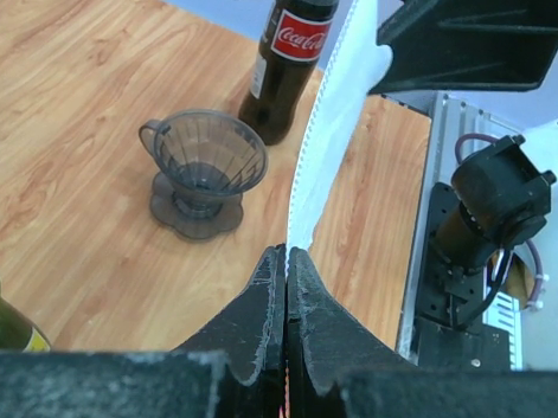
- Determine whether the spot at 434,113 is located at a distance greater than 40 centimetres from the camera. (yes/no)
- yes
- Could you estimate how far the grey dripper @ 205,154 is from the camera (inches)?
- Estimated at 20.0 inches.
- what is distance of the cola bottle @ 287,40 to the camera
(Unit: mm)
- Estimated at 499 millimetres.
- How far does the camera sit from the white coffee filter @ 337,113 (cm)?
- Roughly 13.9 centimetres.
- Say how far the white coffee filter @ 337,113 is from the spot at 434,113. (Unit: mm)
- 652 millimetres
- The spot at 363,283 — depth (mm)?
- The depth is 520 millimetres.
